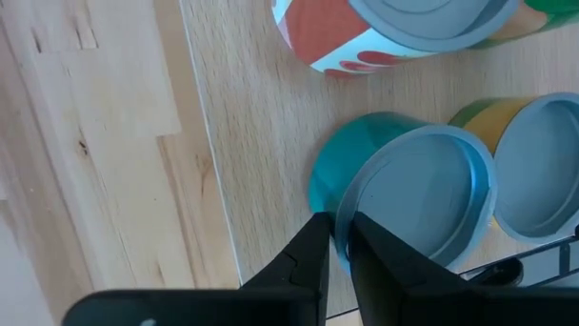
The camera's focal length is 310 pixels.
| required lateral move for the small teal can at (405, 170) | Right. |
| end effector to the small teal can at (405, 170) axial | 17 mm. |
